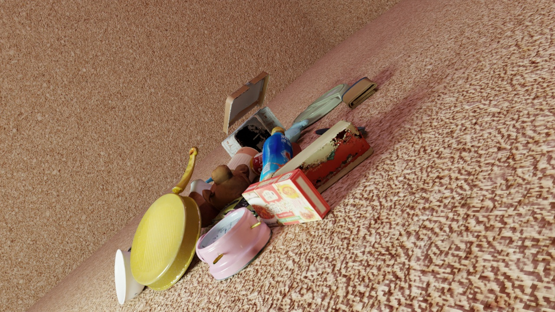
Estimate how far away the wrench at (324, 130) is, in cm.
84.1
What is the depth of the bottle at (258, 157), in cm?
96.3
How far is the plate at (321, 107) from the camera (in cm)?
126.2
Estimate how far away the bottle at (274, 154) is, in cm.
82.0
